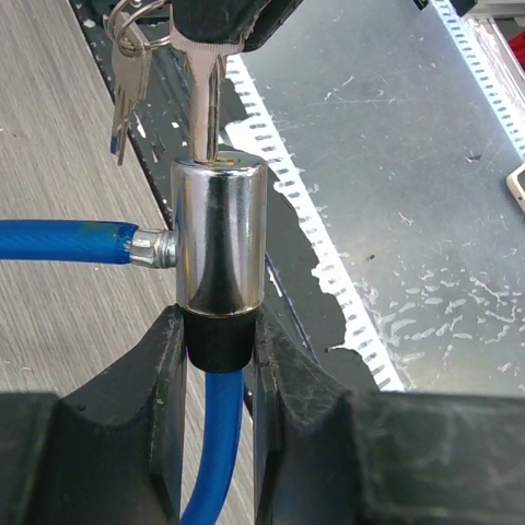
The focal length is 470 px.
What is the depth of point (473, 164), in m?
0.51
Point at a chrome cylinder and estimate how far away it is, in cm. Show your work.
Pixel: (220, 188)
Edges: (219, 154), (219, 316)
Span in the image = 316 - 154 = 162 px
Real span ≈ 4.1 cm
Depth = focal length · real span / span in the image = 470 · 4.1 / 162 = 11.9 cm
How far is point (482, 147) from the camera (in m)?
0.53
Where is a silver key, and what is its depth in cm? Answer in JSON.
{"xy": [130, 66], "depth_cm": 11.2}
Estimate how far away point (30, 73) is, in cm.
32.6
